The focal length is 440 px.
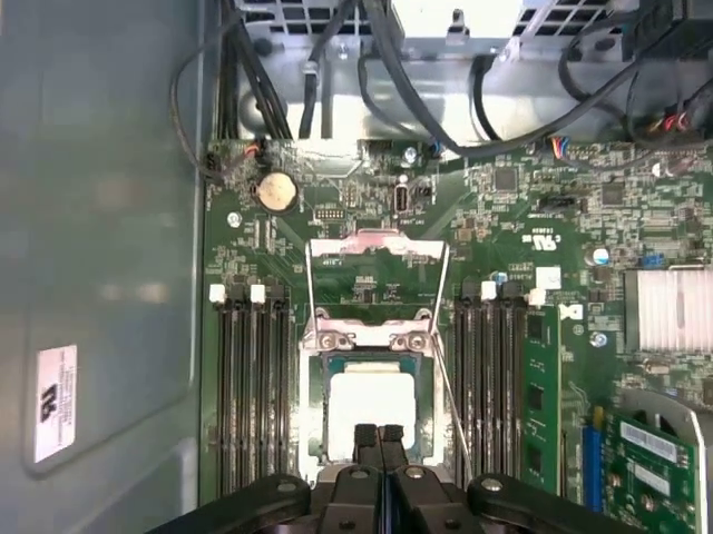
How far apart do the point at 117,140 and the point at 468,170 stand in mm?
168

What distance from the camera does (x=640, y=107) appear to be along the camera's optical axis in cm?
24.4

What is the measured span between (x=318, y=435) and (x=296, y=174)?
13.9cm

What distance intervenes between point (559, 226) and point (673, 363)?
0.308 feet

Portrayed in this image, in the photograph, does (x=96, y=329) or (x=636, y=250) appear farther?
(x=636, y=250)

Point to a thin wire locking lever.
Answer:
[449, 393]

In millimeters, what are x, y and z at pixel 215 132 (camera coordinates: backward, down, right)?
(-252, -80, -79)

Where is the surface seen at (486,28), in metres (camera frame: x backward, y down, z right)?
(-0.159, -0.088, 0.048)

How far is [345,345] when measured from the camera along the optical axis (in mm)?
229

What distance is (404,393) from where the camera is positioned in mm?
224

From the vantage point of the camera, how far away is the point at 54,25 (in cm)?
11.9

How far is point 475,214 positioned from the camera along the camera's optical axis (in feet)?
0.778

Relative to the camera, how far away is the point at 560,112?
25.2 cm

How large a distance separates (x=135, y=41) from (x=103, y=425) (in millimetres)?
141

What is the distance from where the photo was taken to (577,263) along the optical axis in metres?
0.235

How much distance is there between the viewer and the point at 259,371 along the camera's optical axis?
0.231m

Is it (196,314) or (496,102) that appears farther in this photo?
(496,102)

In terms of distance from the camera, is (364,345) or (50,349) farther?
(364,345)

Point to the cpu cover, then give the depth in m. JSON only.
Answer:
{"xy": [377, 239], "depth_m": 0.236}
